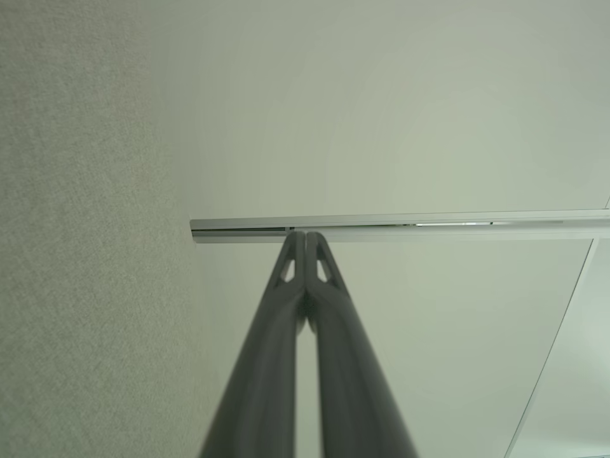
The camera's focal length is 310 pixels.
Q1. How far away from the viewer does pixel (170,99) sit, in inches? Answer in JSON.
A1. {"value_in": 24.4}

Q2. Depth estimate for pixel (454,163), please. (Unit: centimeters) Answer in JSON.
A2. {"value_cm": 67.3}

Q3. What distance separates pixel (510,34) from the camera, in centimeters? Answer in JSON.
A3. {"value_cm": 55.7}

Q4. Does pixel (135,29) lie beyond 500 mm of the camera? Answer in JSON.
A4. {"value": false}

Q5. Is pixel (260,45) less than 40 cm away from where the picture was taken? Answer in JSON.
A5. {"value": false}

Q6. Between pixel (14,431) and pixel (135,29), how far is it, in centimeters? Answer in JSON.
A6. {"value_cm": 33.3}

